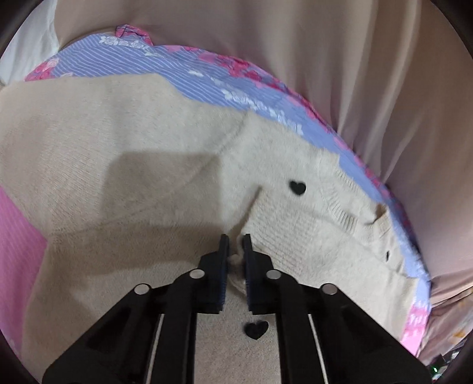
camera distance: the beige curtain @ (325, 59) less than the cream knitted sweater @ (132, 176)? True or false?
False.
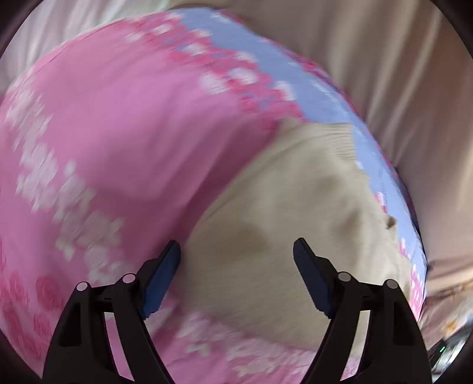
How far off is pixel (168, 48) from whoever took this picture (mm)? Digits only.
201
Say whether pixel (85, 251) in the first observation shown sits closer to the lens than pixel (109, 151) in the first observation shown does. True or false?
True.
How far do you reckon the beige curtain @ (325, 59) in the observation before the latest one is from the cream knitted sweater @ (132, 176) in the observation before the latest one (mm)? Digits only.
306
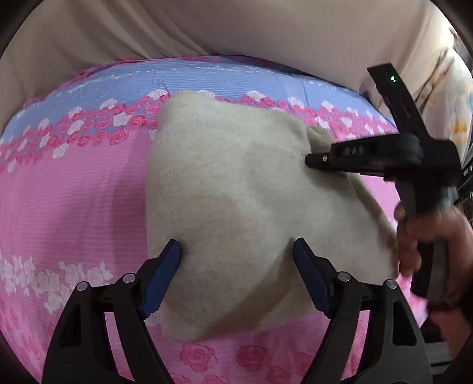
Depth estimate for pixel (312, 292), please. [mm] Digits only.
83
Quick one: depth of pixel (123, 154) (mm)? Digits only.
216
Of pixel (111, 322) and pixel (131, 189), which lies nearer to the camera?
pixel (111, 322)
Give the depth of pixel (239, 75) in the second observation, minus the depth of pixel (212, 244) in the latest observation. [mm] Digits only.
108
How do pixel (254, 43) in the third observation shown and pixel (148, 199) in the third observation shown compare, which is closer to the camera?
pixel (148, 199) in the third observation shown
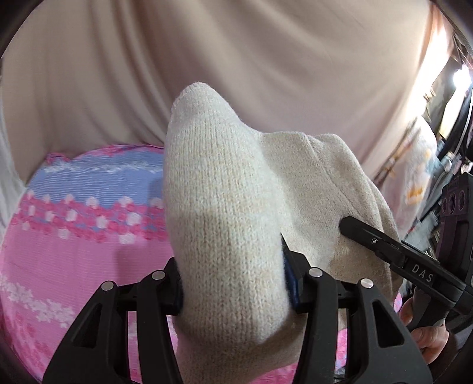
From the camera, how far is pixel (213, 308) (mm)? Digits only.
66
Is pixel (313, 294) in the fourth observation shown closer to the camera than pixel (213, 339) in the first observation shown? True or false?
True.
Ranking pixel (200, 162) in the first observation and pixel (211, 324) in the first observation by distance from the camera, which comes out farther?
pixel (200, 162) in the first observation
